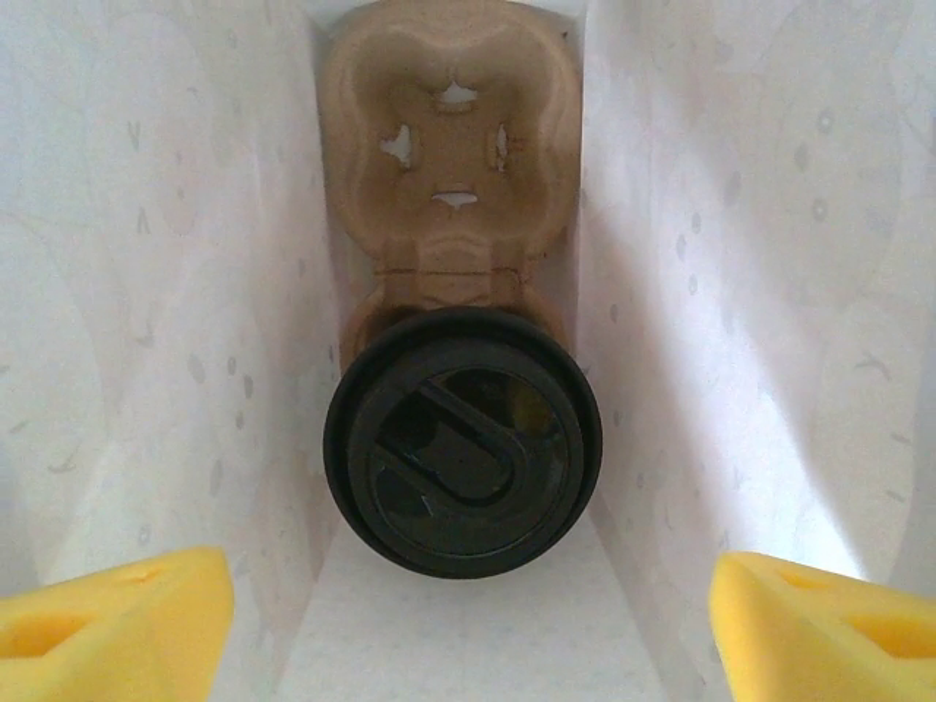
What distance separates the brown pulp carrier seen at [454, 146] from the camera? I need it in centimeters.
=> 27.7 cm
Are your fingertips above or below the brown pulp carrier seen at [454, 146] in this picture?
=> Below
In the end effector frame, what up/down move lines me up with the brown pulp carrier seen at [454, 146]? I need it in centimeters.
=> Up: 4.8 cm
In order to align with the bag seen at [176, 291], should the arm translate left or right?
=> Left
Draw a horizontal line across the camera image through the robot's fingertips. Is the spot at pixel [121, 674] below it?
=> Yes
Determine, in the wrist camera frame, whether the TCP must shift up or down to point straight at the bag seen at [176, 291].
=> Up
